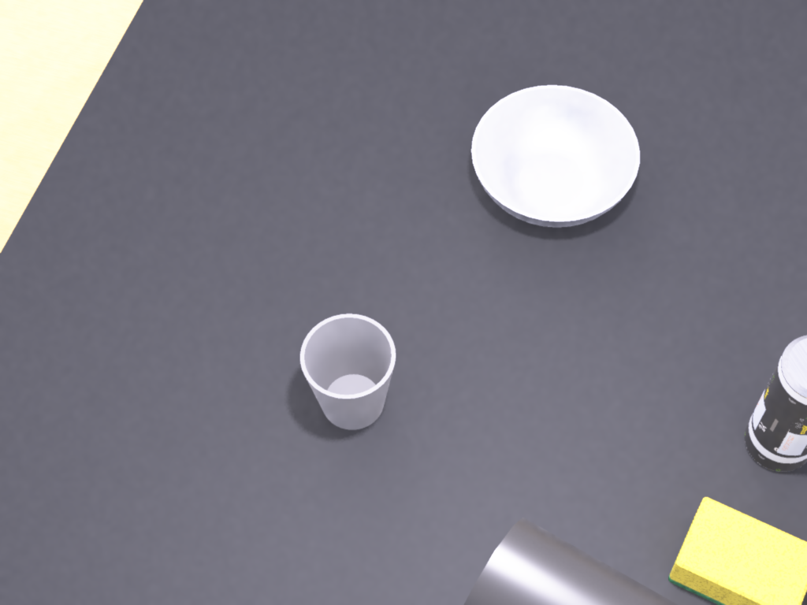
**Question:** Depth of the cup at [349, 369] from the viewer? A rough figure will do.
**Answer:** 42 in

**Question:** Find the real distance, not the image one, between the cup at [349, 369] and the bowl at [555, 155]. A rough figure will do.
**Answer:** 11 in

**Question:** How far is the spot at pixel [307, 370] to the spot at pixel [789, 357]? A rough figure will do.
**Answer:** 14 in

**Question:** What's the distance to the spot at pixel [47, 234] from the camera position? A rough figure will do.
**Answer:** 46 in

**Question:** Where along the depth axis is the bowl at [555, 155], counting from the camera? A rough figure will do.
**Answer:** 47 in

